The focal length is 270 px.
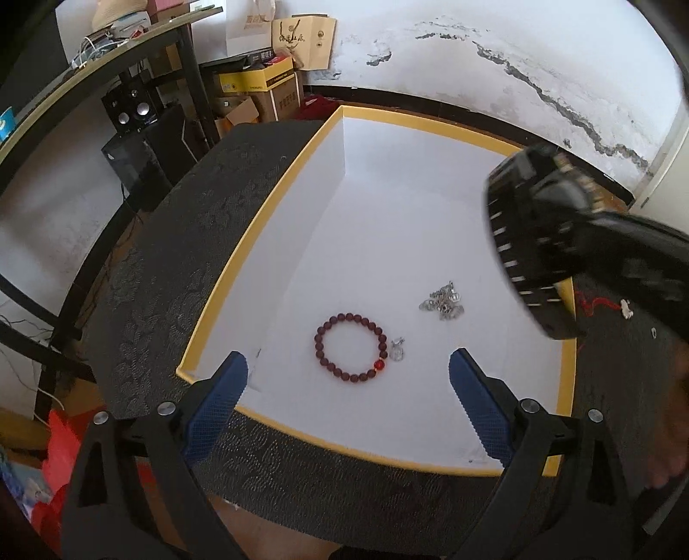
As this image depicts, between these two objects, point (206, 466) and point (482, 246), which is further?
point (482, 246)

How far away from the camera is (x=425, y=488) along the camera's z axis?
169mm

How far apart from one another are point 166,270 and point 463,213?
38.5 cm

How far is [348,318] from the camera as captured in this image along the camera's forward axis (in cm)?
24.5

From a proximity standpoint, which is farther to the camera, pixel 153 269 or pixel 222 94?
pixel 222 94

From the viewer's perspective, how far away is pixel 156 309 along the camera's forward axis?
0.837ft

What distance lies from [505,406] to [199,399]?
10.0 centimetres

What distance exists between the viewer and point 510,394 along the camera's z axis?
0.072 metres

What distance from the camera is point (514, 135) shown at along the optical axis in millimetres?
1147

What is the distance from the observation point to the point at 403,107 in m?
1.288

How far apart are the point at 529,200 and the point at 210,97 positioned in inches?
55.09

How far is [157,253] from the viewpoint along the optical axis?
0.295 metres

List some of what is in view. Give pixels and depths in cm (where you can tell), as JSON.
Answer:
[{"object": "dark red bead bracelet", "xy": [350, 348]}, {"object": "small silver pendant", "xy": [397, 351], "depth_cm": 22.9}, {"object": "black patterned cloth", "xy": [172, 276], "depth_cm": 27.6}]

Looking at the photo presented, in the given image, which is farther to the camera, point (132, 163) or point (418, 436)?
point (132, 163)

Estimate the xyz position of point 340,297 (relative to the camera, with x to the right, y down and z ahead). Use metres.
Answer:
(-0.005, 0.018, 0.256)

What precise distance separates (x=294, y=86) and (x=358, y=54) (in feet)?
1.378

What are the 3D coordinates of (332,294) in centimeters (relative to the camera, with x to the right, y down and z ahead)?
(-1.2, 1.5, 25.7)

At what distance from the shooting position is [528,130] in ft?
3.557
